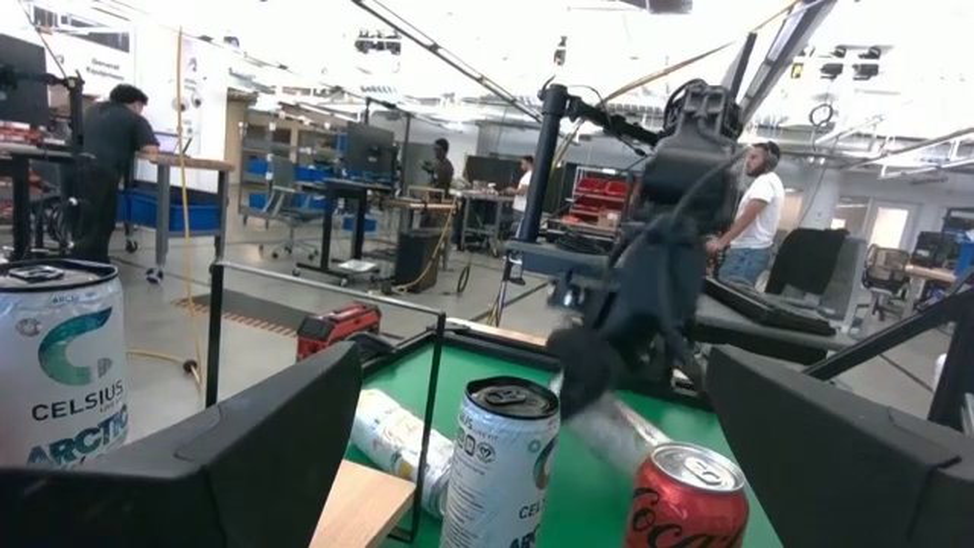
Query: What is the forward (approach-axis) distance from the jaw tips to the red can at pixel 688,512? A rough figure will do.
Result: 5 in
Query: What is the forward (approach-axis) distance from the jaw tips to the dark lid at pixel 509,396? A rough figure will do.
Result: 6 in
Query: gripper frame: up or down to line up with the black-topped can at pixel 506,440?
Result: down
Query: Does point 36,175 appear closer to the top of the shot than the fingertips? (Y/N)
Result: Y
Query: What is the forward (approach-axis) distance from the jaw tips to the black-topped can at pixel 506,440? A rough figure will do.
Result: 4 in
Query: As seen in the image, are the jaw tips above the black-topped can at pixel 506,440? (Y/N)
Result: Y
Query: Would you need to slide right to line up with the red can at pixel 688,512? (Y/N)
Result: Y
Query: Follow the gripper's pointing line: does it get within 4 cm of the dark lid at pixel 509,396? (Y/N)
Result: N
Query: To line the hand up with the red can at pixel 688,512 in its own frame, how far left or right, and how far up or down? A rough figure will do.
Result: 4 in right and 6 in down
